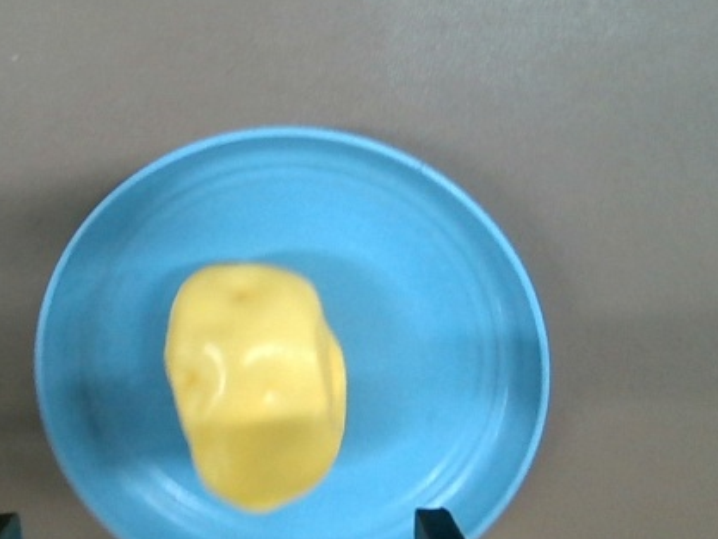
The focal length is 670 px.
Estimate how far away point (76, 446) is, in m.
0.29
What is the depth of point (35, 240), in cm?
28.2
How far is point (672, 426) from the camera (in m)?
0.28
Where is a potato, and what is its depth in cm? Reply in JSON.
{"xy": [255, 383], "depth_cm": 23.7}
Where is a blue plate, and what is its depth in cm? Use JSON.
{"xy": [450, 319], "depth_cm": 26.5}
